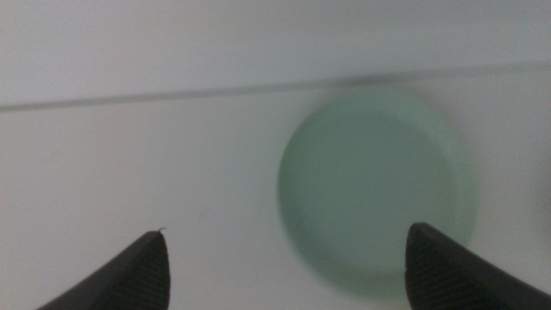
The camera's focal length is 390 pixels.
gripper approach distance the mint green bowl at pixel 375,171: 24.5 centimetres
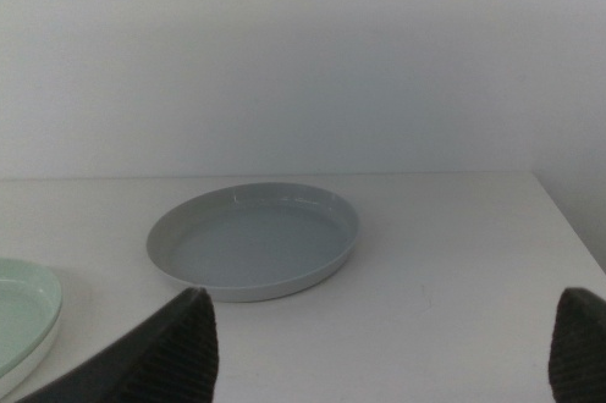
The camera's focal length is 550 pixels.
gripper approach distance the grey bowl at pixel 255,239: 36.0 centimetres
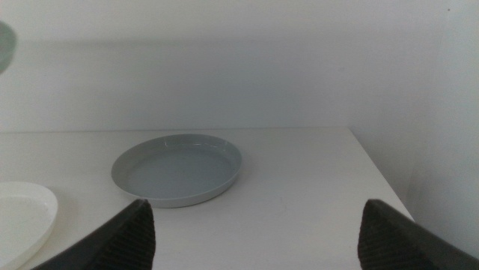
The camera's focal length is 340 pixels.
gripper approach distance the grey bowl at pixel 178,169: 36.1 centimetres
